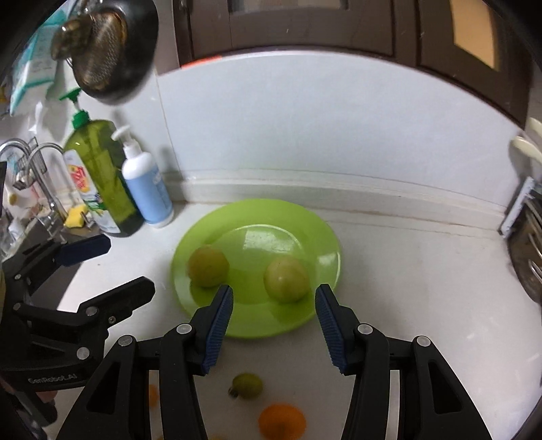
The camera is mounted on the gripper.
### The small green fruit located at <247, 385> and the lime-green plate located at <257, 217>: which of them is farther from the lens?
The lime-green plate

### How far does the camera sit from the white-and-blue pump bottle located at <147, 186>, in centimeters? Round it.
~28 centimetres

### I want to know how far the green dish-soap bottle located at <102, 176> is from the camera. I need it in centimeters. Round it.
~24 centimetres

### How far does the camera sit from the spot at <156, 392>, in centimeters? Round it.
~15 centimetres

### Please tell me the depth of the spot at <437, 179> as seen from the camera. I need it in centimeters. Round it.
~27 centimetres

